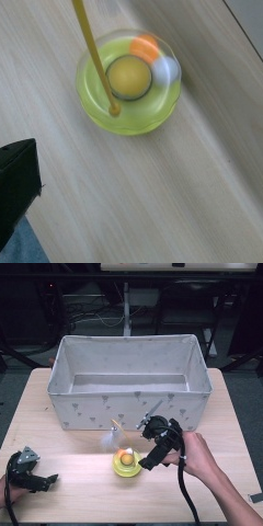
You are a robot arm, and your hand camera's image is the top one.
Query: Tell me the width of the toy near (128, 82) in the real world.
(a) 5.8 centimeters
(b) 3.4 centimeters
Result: (b) 3.4 centimeters
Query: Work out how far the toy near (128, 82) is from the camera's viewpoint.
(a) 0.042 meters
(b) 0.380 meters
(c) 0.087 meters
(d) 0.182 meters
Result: (d) 0.182 meters
